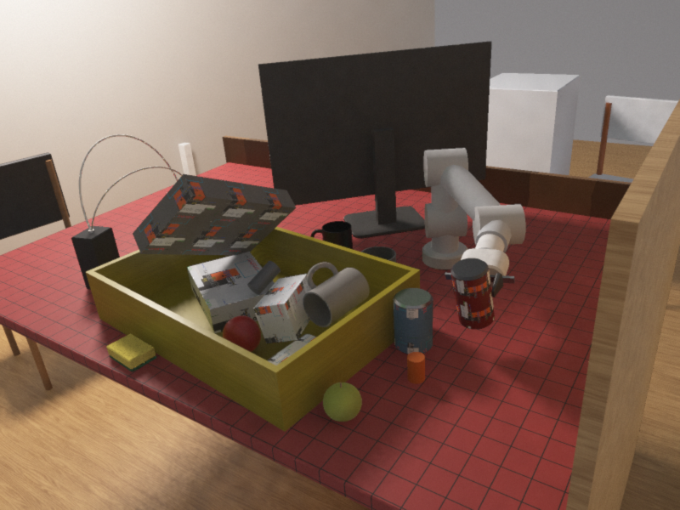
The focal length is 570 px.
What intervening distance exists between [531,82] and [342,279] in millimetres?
2059

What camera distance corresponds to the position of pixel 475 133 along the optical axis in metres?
1.597

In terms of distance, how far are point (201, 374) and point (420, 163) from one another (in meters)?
0.879

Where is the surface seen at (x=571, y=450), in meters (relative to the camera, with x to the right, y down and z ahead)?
(0.347, 0.292, 0.847)

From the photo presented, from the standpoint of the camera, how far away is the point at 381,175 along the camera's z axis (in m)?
1.564

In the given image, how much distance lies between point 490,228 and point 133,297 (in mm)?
725

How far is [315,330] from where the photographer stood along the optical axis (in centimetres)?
117.6

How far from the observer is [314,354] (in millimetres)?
934

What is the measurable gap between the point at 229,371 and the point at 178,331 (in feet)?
0.467

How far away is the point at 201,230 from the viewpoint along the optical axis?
120.3 centimetres

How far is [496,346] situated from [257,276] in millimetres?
503

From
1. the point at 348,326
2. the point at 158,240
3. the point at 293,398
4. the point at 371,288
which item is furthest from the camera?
the point at 371,288

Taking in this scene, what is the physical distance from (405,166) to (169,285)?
28.11 inches

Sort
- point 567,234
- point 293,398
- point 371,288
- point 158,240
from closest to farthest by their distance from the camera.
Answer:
point 293,398 → point 158,240 → point 371,288 → point 567,234

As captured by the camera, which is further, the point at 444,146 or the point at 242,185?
the point at 444,146

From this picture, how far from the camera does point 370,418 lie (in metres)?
0.936

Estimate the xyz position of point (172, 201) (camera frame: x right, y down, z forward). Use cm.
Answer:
(-32.7, -10.4, 110.7)

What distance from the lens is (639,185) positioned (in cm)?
50.9

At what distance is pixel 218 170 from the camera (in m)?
2.249

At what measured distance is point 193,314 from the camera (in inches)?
49.81

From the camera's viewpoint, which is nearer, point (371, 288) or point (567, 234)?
point (371, 288)

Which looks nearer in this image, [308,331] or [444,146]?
[308,331]

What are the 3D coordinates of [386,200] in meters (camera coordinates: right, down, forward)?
(0.131, -0.155, 1.599)
